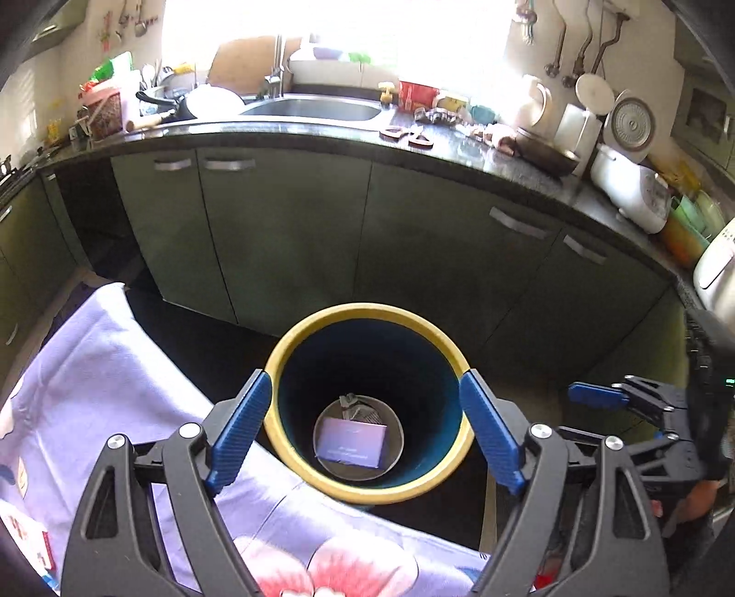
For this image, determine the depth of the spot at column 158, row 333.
933mm.
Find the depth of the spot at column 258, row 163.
The camera is 495mm from the spot at column 258, row 163.
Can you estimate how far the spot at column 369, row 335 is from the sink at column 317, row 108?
Around 750mm.
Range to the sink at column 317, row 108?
The camera is 723mm from the sink at column 317, row 108.
